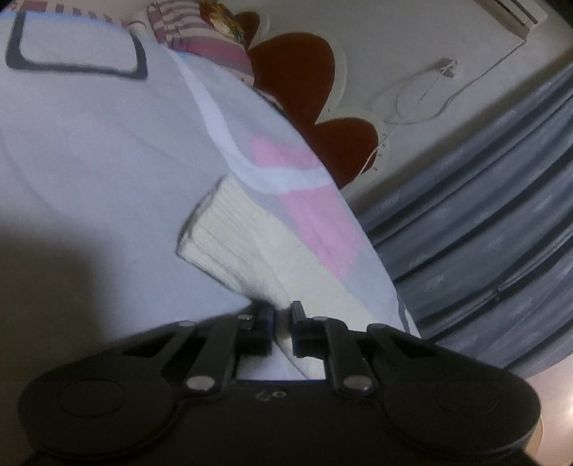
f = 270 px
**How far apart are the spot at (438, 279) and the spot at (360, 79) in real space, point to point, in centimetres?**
about 104.2 cm

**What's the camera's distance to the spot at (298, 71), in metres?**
about 1.155 m

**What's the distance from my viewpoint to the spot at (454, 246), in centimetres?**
about 100.1 cm

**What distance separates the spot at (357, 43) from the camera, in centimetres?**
about 104.2 cm

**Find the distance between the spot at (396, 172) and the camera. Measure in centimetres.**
about 112.1 cm

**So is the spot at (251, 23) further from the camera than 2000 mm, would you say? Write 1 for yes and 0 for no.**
0

